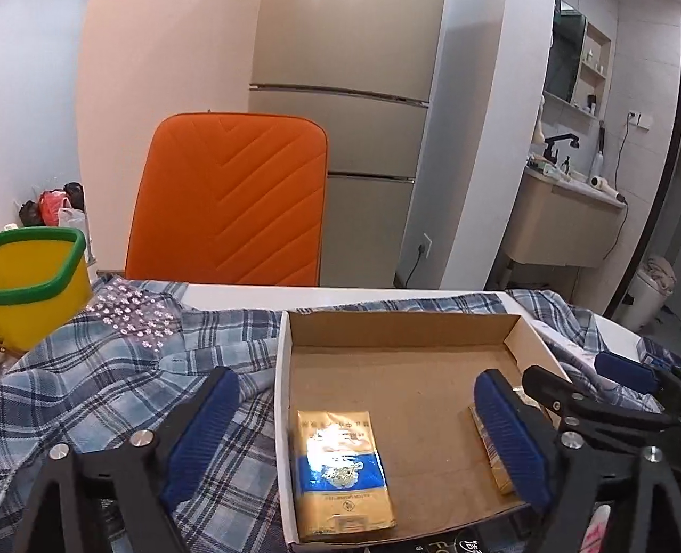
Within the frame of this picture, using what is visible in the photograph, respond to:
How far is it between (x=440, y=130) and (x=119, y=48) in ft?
4.906

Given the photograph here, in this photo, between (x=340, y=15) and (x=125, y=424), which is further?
(x=340, y=15)

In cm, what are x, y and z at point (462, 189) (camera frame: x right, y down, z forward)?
(45.4, -32.9, 113.9)

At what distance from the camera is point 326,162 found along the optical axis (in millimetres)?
479

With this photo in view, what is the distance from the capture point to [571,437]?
0.064 meters

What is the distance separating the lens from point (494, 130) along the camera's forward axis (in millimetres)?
986

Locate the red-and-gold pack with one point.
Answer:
[489,452]

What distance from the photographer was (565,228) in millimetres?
1246

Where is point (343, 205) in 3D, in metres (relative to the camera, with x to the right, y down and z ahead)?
(0.010, -0.216, 0.987)

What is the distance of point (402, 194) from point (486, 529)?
95.2cm

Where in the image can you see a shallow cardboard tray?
[297, 351]

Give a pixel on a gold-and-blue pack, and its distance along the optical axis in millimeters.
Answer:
[342,474], 172 millimeters

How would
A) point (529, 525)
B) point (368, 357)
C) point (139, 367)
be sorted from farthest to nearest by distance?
point (368, 357) → point (139, 367) → point (529, 525)

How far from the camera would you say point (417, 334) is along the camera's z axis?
294 millimetres

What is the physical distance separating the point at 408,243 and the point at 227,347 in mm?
1443

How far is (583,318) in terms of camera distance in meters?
0.353

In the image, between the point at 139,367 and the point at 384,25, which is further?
the point at 384,25

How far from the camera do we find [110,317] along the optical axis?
0.239 meters

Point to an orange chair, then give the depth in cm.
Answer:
(228, 197), 50.6 cm

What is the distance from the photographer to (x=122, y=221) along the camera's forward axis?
53.67 inches

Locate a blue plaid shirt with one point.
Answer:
[105,405]

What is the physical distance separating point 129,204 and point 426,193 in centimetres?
142.1
